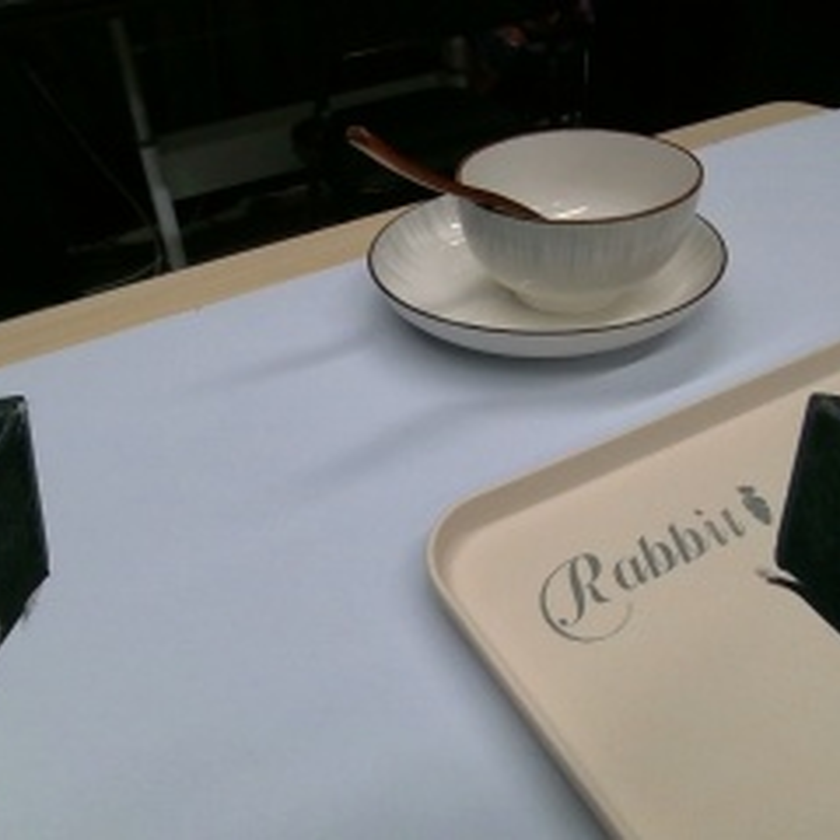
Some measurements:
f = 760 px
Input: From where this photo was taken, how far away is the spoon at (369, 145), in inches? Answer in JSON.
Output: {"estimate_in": 11.5}
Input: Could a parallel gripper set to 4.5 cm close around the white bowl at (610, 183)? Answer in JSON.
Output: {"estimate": false}
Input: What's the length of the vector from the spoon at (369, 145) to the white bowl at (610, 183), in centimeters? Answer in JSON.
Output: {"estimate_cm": 17.3}
